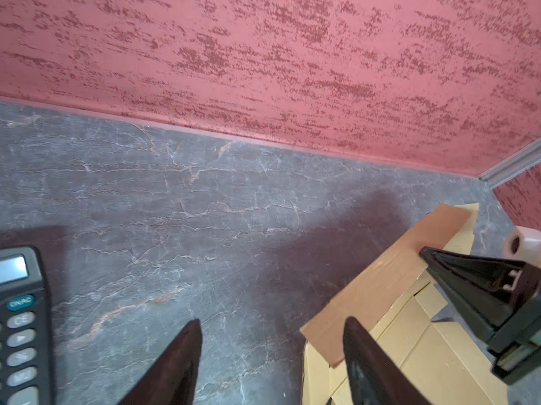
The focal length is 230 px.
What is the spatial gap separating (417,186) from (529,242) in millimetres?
290

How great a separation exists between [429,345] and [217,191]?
14.71 inches

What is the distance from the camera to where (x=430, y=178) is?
53.1 cm

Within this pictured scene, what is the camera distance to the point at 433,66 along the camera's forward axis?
35.7cm

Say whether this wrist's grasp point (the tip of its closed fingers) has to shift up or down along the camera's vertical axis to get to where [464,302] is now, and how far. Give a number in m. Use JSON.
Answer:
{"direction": "down", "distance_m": 0.033}

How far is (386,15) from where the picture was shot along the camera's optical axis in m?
0.29

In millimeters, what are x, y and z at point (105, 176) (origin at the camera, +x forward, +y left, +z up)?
(313, 225, 33)

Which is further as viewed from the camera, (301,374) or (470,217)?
(470,217)

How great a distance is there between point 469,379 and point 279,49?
509 mm

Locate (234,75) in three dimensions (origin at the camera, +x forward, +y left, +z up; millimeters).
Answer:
(348, 54, 181)

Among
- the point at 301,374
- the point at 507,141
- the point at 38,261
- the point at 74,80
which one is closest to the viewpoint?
the point at 38,261

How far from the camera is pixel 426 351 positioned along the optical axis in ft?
1.05

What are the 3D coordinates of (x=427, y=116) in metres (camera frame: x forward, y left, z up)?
(0.440, -0.305, 0.156)

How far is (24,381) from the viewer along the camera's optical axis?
7.47 inches

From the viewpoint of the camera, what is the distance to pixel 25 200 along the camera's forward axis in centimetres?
27.1

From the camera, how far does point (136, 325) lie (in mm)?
244

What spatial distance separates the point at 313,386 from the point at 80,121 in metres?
0.45

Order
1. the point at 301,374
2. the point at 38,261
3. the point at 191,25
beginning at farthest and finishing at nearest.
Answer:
the point at 191,25, the point at 301,374, the point at 38,261

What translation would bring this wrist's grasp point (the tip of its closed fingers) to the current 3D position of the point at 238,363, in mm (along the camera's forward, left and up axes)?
(159, 35, -116)

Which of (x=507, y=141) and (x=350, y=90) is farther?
(x=507, y=141)

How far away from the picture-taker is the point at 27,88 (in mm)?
345

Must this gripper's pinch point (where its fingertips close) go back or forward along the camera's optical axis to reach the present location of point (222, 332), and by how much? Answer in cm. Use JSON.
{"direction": "forward", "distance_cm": 16.9}

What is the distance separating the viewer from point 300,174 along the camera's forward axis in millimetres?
419

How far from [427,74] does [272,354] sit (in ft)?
1.48

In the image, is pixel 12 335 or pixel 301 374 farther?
pixel 301 374

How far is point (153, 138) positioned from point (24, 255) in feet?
0.70

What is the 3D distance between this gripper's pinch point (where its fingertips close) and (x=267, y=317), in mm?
208
